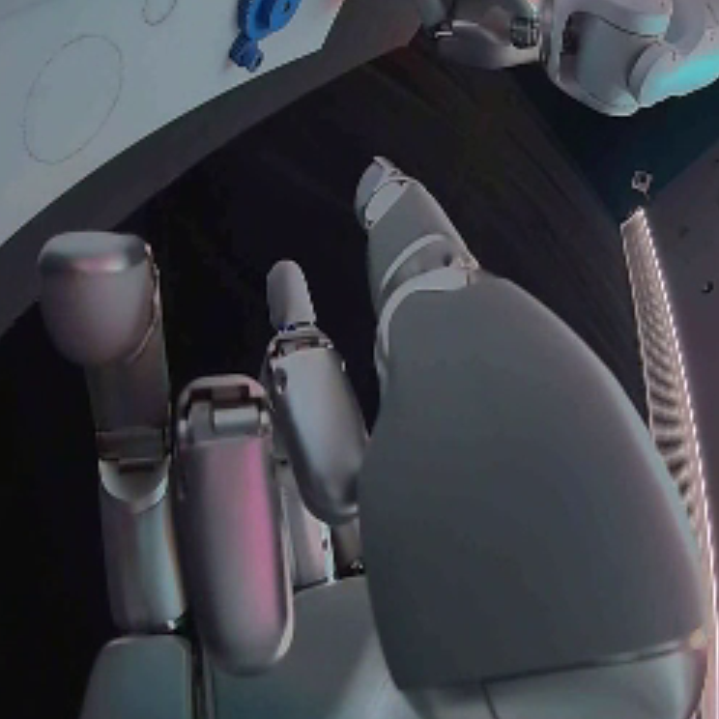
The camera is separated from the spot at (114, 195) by 0.8 ft.
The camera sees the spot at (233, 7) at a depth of 0.7 ft.
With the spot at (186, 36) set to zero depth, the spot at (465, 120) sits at 4.2 ft.
